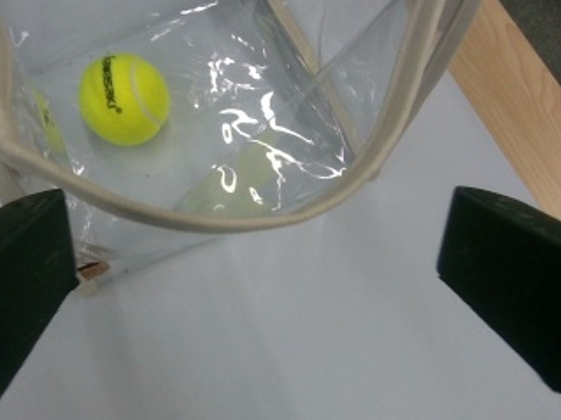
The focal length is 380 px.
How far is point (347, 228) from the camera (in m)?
0.305
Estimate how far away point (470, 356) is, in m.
0.285
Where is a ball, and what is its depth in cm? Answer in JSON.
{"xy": [123, 98], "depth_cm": 27.2}
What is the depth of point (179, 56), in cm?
33.8
